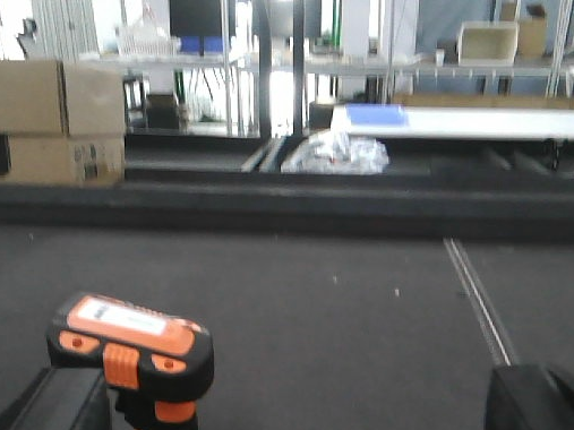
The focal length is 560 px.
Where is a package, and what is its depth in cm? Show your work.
Position in the image: (327, 152)
Edges: (293, 152), (386, 152)
Size in the image = 386 - 293 = 93 px
Physical size: about 26.8 cm
Distance = focal length * physical size / size in the image = 560 * 26.8 / 93 = 161.4 cm
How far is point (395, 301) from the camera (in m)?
0.756
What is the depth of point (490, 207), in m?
0.923
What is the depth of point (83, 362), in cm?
34.9
